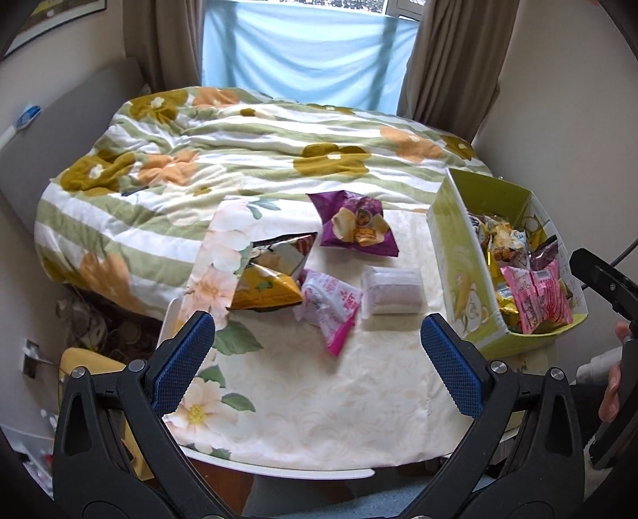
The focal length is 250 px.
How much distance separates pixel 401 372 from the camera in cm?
27.9

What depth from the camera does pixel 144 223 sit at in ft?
1.98

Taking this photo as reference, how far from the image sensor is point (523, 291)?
9.99 inches

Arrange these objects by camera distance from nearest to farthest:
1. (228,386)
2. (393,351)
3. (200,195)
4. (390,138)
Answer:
(228,386)
(393,351)
(200,195)
(390,138)

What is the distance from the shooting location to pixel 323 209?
1.239ft

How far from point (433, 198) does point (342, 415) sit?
764mm

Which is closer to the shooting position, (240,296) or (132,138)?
(240,296)

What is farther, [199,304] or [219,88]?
[219,88]

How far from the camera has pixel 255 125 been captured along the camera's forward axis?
0.85m

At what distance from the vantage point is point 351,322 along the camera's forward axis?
305 millimetres

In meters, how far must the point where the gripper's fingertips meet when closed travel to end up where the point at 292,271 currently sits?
0.17

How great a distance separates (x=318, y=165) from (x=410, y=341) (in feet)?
2.10

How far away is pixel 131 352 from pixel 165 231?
58.0 cm

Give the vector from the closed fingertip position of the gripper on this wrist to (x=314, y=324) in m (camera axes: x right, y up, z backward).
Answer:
(-0.005, -0.070, -0.182)

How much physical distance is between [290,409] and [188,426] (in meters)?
0.13

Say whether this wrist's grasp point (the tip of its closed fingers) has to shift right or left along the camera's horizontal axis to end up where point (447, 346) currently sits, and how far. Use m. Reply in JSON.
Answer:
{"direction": "right", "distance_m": 0.051}

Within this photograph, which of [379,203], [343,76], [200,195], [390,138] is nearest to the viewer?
[379,203]

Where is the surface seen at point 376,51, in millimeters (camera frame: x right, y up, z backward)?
(309, 1044, -998)

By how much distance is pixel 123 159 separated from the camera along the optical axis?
0.65 metres

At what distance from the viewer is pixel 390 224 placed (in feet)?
1.43

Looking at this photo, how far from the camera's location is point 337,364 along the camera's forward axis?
283 mm

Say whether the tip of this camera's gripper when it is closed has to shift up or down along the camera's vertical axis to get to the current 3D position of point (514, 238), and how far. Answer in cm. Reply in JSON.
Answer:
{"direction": "up", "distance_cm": 4.5}

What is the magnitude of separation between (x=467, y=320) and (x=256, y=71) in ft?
4.71

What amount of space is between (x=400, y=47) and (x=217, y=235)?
135.3 centimetres

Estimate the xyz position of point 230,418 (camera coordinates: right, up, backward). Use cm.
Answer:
(-10.5, -20.5, -22.4)

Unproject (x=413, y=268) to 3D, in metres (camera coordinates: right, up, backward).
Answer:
(0.156, -0.039, -0.384)

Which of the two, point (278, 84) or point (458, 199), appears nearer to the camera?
point (458, 199)
